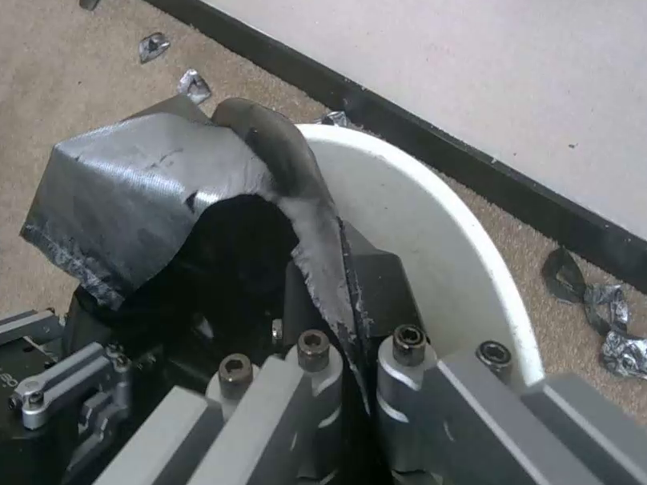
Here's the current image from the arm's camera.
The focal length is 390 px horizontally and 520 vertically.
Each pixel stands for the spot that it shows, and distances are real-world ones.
Give me the direct distance from the spot at pixel 636,347 to the spot at pixel 199,18. No need to be exact. Tell me briefly. -> Straight line: 76 cm.
Give me the direct distance from the spot at pixel 587,274 to the spot at pixel 90,44. No need to be exact. Tell me briefly. -> Straight line: 89 cm.
Give me the direct distance from the spot at pixel 204,50 to the spot at pixel 116,62. No need to be exact. Tell me briefly. -> Straight line: 17 cm.
Check which of the spot at pixel 587,274 and the spot at pixel 90,44 is farther from the camera. Tell me briefly. -> That's the spot at pixel 90,44.
